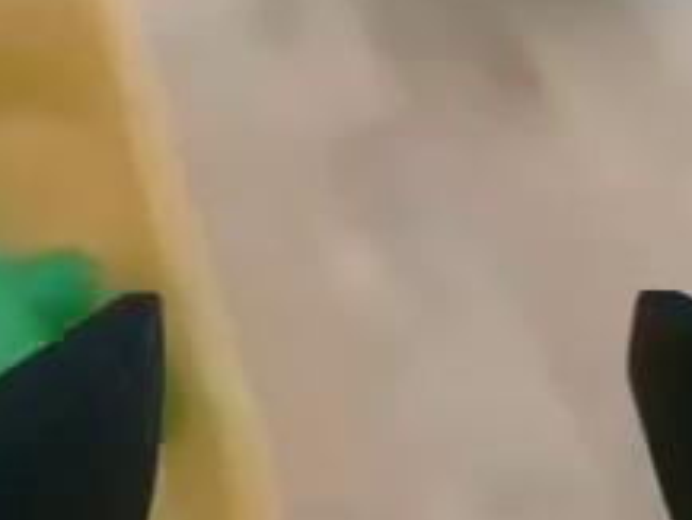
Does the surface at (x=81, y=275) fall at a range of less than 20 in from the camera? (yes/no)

yes

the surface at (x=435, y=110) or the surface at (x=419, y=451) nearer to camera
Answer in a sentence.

Depth-wise, of the surface at (x=435, y=110) and the surface at (x=419, y=451), the nearer is the surface at (x=419, y=451).

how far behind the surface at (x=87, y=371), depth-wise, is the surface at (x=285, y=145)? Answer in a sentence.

The surface at (x=285, y=145) is more remote from the camera than the surface at (x=87, y=371) by 9.1 in.

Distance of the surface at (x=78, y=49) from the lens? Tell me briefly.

The depth of the surface at (x=78, y=49) is 10.7 in.

